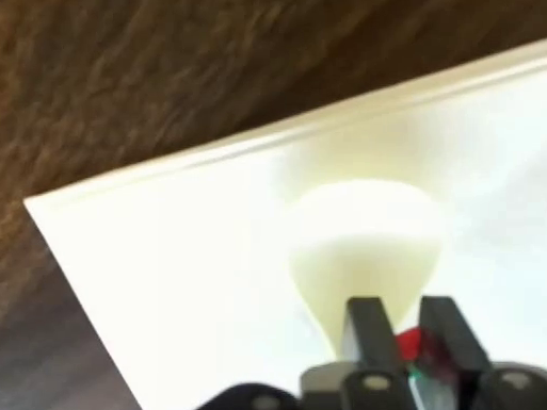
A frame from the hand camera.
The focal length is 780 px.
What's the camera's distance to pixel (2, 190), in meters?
0.177 meters.
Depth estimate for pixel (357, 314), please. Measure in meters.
0.156 meters.
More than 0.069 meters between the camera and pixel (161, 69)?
Yes.
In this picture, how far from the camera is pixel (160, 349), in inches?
7.9 inches.
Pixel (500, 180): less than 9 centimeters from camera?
No.
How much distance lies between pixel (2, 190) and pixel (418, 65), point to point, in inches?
3.8 inches.
